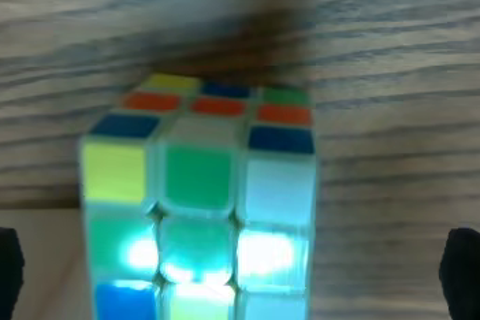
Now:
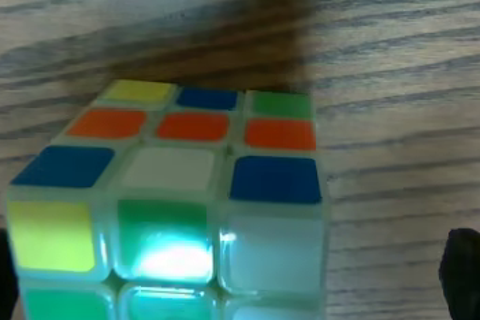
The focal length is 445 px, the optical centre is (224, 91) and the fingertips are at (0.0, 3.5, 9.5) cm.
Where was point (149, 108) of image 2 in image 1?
[182, 94]
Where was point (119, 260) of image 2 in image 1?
[163, 193]
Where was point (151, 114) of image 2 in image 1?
[184, 97]
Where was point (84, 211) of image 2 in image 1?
[140, 156]
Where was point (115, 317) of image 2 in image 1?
[157, 239]
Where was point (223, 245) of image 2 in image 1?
[241, 183]
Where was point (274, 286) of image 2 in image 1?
[277, 216]
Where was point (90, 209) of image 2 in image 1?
[145, 155]
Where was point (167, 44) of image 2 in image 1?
[194, 46]
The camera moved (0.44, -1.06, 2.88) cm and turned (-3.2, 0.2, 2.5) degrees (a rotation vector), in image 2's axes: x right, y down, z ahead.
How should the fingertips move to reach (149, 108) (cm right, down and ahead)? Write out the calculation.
In image 1: (182, 94)
Lens distortion: small
Corrected for the turn = (182, 94) rotated by (3.2, -0.2, -2.5) degrees = (180, 71)
Shift in y = 71 − 108 = -37 px
Pixels from centre = 71 − 91 = -20 px
Depth = (focal length × move down − pixels from centre × move ahead) ÷ shift = (445 × (-1.06) − (-20) × 2.88) ÷ (-37) = (-471.7 − (-57.6)) ÷ (-37) = -414.1 ÷ (-37) = 11.2 cm
Right of the camera = (x − centre x) × depth ÷ focal length = (149 − 224) × 11.2 ÷ 445 = -1.9 cm
Down from the camera = (y − centre y) × depth ÷ focal length = (108 − 91) × 11.2 ÷ 445 = 0.4 cm
From the fingertips = (right, down, depth) − fingertips = (-1.9, 0.4, 11.2) − (0.0, 3.5, 9.5) = (-1.9, -3.1, 1.7) cm
Between the fingers? no
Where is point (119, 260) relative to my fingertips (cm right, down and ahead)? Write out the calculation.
In image 1: (163, 193)
Lens distortion: small
Corrected for the turn = (163, 193) rotated by (3.2, -0.2, -2.5) degrees = (166, 170)
Shift in y = 170 − 260 = -90 px
Pixels from centre = 170 − 91 = 79 px
Depth = (focal length × move down − pixels from centre × move ahead) ÷ shift = (445 × (-1.06) − 79 × 2.88) ÷ (-90) = (-471.7 − 227.52) ÷ (-90) = -699.22 ÷ (-90) = 7.8 cm
Right of the camera = (x − centre x) × depth ÷ focal length = (119 − 224) × 7.8 ÷ 445 = -1.8 cm
Down from the camera = (y − centre y) × depth ÷ focal length = (260 − 91) × 7.8 ÷ 445 = 3.0 cm
From the fingertips = (right, down, depth) − fingertips = (-1.8, 3.0, 7.8) − (0.0, 3.5, 9.5) = (-1.8, -0.5, -1.7) cm
Between the fingers? maybe
